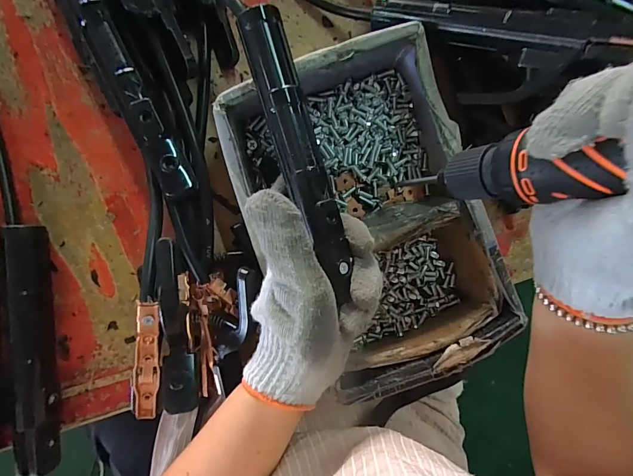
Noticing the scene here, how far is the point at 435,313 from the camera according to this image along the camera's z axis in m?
0.33

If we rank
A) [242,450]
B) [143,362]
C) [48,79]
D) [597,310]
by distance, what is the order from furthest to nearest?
1. [48,79]
2. [143,362]
3. [242,450]
4. [597,310]

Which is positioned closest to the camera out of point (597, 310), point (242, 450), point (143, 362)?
point (597, 310)

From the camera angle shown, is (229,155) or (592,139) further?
(229,155)

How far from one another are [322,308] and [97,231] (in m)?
0.21

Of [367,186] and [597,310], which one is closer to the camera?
[597,310]

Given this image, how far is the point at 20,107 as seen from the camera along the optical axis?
0.29 m

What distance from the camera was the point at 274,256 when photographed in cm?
20.5

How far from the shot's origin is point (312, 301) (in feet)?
0.68

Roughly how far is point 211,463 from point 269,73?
25.0 centimetres

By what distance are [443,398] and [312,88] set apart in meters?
0.39

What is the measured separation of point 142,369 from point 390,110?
288mm

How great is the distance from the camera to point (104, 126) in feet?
0.97

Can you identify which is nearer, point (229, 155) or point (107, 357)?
point (229, 155)

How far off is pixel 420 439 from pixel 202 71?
39.0cm

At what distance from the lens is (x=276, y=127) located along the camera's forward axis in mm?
231

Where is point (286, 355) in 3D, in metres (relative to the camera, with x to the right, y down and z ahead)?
(-0.018, 0.071, 0.214)

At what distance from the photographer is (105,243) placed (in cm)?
30.0

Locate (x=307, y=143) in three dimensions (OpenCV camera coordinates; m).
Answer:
(-0.006, -0.062, 0.235)

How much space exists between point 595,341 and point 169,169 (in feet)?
0.95

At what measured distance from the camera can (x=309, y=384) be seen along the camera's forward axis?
22.1 cm

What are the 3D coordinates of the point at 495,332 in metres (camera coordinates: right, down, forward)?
(0.143, 0.075, 0.283)

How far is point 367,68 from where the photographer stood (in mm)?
305
